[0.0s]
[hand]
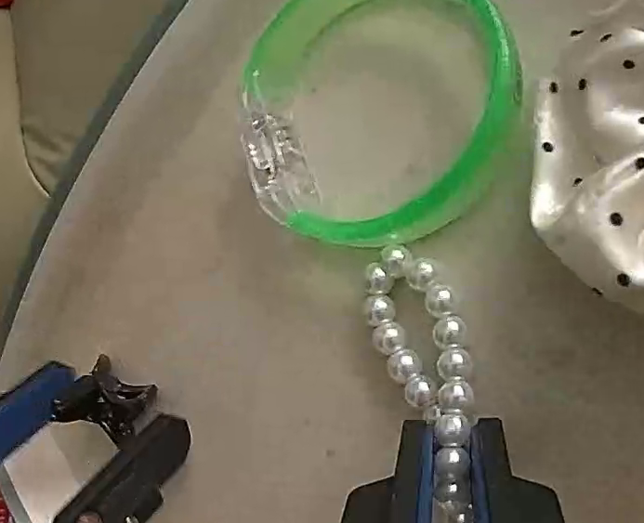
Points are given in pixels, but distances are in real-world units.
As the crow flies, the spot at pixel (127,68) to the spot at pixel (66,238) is 0.061m.
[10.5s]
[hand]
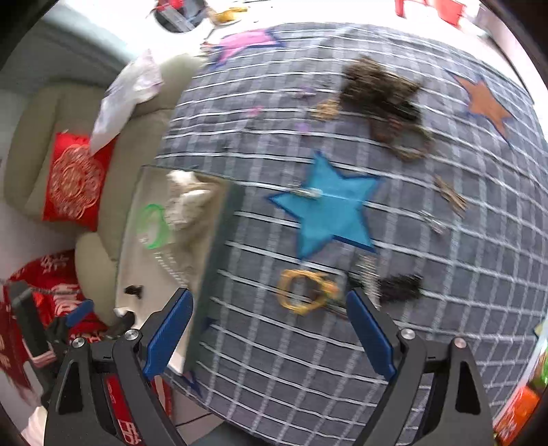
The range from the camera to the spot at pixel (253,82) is 0.286m.
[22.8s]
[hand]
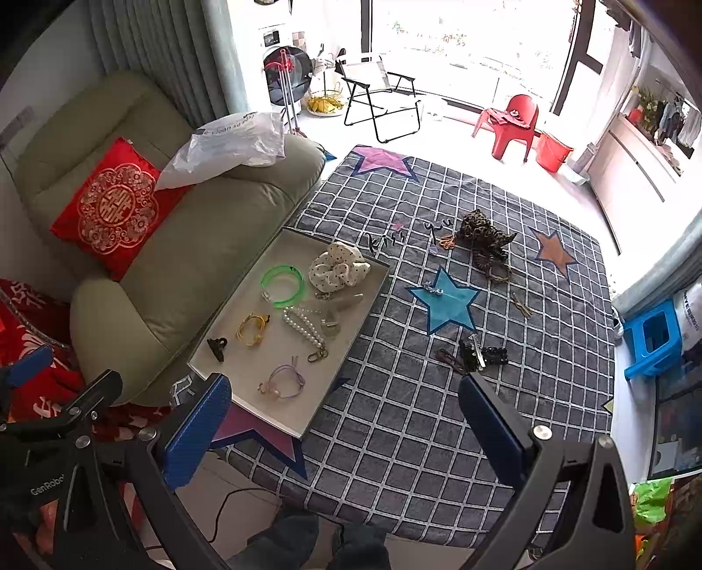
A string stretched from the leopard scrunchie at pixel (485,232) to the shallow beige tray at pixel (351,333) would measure 0.321m.
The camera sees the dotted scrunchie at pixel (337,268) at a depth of 0.422m.
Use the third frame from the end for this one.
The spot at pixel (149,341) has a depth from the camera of 0.184m.
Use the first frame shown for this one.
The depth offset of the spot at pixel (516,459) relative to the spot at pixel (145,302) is -0.067m.
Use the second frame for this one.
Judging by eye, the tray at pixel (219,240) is 0.251m from the camera.
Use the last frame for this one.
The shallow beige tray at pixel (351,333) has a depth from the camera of 0.406m.
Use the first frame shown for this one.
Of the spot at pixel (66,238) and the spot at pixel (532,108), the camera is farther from the spot at pixel (66,238).
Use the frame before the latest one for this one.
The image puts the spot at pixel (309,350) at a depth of 0.219m.
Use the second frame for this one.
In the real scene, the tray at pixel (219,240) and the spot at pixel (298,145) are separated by 0.153m, point to point.
